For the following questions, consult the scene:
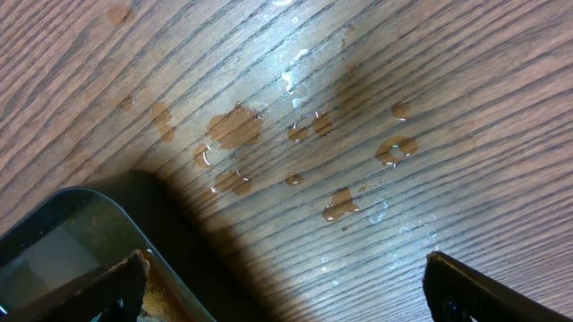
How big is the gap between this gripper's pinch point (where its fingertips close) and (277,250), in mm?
86

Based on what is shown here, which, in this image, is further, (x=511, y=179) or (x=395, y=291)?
(x=395, y=291)

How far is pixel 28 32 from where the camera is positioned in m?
0.156

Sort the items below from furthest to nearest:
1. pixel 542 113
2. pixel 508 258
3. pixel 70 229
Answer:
pixel 70 229
pixel 508 258
pixel 542 113

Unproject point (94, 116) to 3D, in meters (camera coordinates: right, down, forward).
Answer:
(-0.109, -0.025, 0.166)

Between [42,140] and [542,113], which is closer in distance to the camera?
[542,113]

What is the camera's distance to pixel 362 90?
0.473ft

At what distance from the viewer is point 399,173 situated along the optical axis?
0.154m

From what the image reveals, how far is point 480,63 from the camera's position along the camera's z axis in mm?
134

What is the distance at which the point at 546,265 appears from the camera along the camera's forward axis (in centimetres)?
16.0

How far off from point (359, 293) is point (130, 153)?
0.538 ft

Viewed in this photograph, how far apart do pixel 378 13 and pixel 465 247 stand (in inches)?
5.29

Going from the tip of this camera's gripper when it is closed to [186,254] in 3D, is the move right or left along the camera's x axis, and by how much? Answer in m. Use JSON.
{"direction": "left", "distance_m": 0.052}

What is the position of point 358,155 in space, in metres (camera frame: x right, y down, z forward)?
(0.040, -0.002, 0.154)

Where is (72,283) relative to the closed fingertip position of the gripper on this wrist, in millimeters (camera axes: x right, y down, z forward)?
(-51, -5, -26)

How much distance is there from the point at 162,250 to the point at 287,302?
0.308ft

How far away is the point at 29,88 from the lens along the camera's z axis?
0.166 metres

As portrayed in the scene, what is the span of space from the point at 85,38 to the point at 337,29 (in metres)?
0.133

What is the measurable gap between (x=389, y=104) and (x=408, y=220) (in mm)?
66

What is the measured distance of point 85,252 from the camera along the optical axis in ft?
0.639

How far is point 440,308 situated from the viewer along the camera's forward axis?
0.085 meters

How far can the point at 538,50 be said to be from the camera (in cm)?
13.0

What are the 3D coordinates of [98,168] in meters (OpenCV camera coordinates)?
(-0.113, 0.005, 0.177)

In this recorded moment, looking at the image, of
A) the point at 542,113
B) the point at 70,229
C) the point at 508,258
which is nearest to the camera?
the point at 542,113

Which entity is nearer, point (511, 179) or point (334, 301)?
point (511, 179)

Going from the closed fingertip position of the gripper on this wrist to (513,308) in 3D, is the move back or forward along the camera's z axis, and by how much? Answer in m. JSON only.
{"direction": "back", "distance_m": 0.035}

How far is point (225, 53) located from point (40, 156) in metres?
0.136
